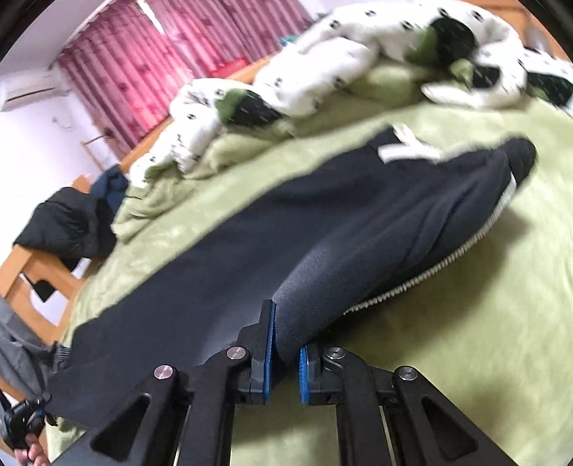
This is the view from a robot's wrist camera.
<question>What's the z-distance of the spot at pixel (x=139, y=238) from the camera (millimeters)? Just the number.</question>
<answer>706</answer>
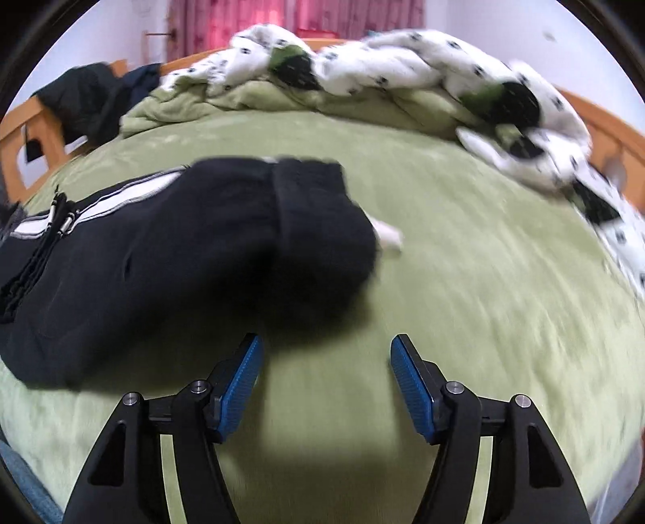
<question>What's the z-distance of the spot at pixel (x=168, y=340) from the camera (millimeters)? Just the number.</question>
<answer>133</answer>
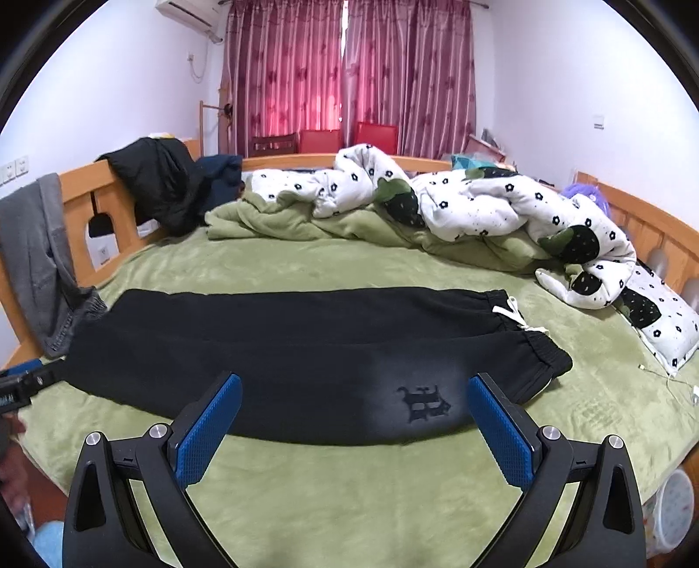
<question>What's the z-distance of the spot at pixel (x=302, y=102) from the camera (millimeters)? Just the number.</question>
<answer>1904</answer>
